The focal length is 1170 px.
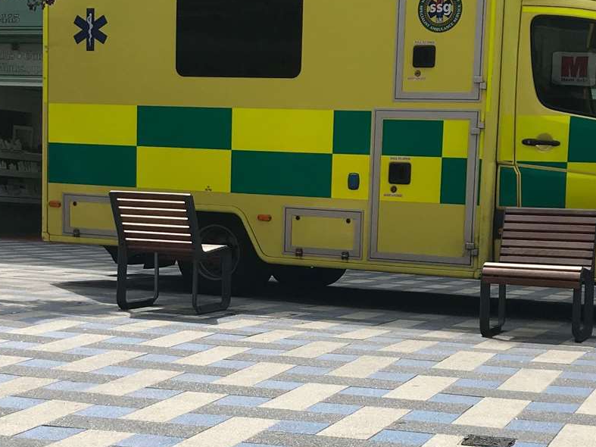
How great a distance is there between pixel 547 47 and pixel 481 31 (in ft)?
1.76

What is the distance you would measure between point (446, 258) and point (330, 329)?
138cm

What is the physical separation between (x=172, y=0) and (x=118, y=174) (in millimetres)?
1626

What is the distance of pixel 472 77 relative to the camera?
29.9 feet

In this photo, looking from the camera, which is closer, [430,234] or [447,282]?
[430,234]

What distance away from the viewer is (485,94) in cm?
908

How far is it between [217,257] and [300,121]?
1.47 metres

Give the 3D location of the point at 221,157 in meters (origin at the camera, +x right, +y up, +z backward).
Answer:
(-0.66, 0.56, -10.08)

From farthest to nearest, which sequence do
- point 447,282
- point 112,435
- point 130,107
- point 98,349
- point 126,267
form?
point 447,282
point 130,107
point 126,267
point 98,349
point 112,435

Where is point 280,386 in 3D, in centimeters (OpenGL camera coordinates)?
(-9, -83, -604)

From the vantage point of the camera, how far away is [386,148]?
9.41m

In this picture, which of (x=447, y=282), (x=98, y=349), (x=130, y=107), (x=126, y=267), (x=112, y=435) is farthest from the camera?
(x=447, y=282)

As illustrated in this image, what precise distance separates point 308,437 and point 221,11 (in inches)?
230

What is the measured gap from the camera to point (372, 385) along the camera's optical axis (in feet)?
20.2

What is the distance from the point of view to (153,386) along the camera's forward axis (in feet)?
19.5

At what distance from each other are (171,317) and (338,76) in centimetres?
251

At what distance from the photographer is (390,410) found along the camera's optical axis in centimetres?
554

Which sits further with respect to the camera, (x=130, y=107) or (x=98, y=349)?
(x=130, y=107)

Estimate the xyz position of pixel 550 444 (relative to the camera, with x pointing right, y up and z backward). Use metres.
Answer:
(1.07, -0.93, -4.95)

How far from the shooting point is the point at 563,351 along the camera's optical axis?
24.8 feet

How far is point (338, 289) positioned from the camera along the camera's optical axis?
11484mm

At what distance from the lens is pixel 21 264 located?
1301 cm

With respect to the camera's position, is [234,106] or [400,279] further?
[400,279]
